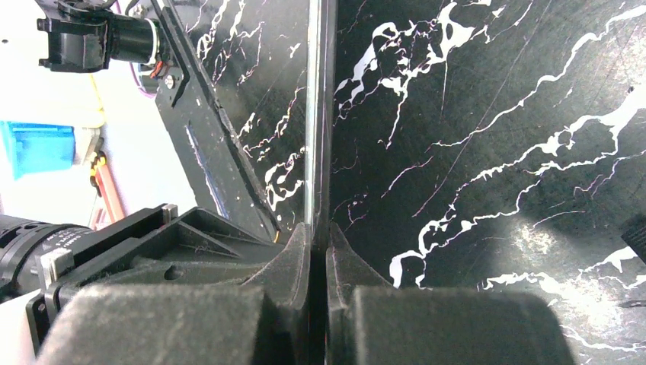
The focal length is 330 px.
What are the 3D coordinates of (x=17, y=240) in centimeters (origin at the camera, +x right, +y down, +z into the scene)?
(-16.6, 3.0, 17.7)

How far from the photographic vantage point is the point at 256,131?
1.190 feet

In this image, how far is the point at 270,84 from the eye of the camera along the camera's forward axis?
336 mm

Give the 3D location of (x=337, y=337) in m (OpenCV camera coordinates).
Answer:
(0.002, 0.023, 0.051)

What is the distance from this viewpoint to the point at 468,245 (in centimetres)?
22.0

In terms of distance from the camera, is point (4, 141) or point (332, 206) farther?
point (4, 141)

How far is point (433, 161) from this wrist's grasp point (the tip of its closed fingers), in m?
0.12

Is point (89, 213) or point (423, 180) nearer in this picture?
point (423, 180)

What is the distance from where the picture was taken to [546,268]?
190mm

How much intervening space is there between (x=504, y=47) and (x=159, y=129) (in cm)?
51.6

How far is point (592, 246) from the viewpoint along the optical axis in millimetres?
174

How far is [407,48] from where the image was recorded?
9.07 inches

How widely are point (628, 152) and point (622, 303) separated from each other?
78 millimetres

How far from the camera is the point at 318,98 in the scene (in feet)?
0.33

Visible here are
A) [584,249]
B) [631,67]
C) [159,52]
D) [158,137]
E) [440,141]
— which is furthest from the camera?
[158,137]

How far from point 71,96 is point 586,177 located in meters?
0.91

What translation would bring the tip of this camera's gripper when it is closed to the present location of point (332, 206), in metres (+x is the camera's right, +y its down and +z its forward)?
(0.010, 0.000, 0.151)

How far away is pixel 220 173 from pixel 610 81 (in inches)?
15.15

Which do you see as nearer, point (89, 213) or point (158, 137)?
point (158, 137)

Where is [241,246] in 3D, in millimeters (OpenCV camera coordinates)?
(-52, 38, 209)

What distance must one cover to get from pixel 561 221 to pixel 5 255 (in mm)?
299

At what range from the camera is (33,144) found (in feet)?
2.37

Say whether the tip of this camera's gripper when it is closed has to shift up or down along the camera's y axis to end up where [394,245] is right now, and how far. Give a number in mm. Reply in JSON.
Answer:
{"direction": "down", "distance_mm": 28}

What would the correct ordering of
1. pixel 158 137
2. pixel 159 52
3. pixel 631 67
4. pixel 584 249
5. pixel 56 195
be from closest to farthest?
1. pixel 631 67
2. pixel 584 249
3. pixel 159 52
4. pixel 158 137
5. pixel 56 195

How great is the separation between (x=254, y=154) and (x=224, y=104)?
0.08 metres

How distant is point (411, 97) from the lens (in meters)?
0.23

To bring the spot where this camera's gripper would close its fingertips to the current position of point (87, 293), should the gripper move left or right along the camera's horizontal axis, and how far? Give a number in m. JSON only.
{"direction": "left", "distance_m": 0.023}
